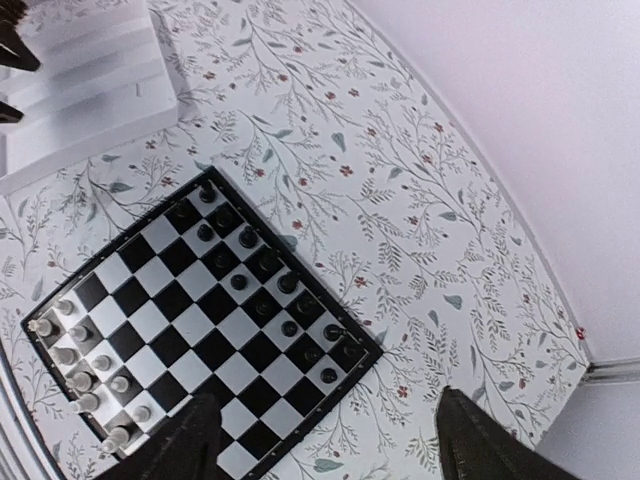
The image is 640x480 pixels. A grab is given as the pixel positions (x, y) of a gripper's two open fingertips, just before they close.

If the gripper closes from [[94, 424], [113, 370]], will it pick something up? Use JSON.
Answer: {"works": false, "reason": "misses"}

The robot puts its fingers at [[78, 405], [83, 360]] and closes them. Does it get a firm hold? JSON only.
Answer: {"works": true}

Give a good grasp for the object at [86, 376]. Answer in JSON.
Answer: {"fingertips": [[74, 399], [81, 364]]}

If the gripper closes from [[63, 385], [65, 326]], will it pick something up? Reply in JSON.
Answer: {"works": true}

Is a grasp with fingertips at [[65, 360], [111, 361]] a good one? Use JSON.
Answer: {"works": false, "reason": "finger_hits_object"}

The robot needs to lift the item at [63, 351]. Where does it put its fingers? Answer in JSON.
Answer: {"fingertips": [[63, 375], [64, 337]]}

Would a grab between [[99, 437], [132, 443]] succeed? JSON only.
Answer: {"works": true}

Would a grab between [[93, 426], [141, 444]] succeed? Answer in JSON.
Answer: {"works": true}

